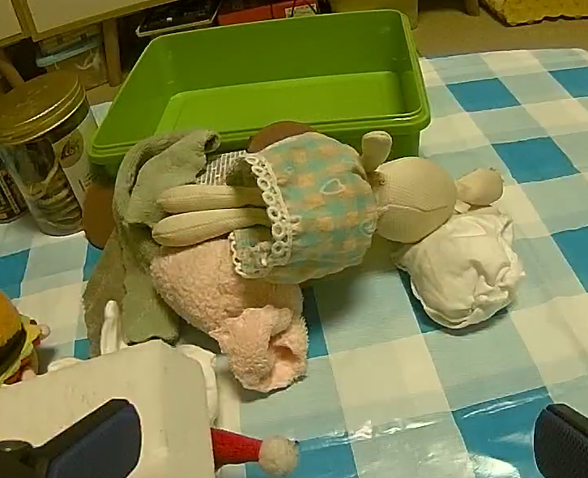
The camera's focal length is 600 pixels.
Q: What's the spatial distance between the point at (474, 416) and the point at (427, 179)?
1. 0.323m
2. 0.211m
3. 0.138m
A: 3.
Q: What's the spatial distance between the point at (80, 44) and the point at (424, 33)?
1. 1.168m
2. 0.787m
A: 2.
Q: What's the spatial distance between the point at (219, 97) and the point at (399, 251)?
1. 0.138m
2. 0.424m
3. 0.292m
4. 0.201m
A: 3.
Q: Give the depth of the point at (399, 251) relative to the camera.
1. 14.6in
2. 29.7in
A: 1.
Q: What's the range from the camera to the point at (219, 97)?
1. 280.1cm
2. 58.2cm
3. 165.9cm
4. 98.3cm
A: 2.
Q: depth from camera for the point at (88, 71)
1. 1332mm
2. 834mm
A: 1.
